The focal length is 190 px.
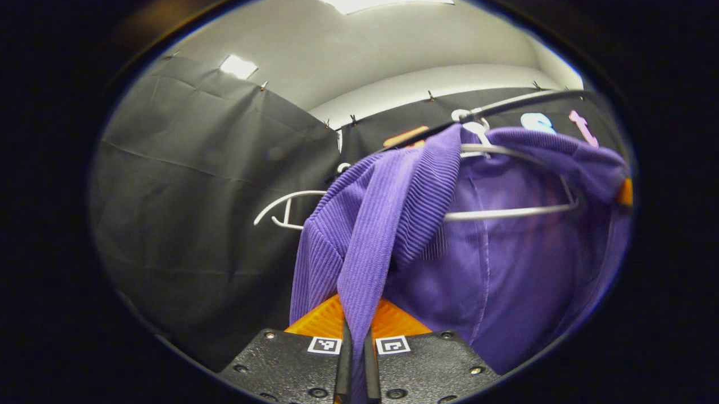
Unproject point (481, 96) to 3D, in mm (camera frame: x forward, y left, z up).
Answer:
(630, -639, 639)

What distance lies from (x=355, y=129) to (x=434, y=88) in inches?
48.34

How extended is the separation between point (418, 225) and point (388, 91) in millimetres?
2316

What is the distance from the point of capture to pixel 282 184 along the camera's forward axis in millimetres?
731

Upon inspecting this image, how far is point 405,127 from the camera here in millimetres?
881

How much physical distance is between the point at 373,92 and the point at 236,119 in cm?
193.6

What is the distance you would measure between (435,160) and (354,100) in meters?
2.472

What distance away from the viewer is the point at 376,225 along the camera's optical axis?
10.3cm

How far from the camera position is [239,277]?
47.7 cm

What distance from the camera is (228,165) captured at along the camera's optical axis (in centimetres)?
53.4

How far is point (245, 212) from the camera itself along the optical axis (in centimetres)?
56.2

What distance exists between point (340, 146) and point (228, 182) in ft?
2.694

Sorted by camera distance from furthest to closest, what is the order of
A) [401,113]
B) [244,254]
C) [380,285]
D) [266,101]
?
[401,113] > [266,101] > [244,254] > [380,285]

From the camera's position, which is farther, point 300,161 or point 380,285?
point 300,161

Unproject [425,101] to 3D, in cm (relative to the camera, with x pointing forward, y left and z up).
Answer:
(85.0, -38.1, 66.2)

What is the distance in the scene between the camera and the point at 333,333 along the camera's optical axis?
0.071 metres

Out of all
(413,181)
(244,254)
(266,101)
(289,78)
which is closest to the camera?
(413,181)

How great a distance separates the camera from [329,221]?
130 millimetres

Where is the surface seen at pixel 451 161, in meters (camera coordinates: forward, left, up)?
(0.124, -0.071, 0.035)

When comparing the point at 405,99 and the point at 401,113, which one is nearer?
the point at 401,113

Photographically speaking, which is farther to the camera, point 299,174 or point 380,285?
point 299,174

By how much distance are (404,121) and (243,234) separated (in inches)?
38.96

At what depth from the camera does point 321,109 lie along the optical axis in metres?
2.449
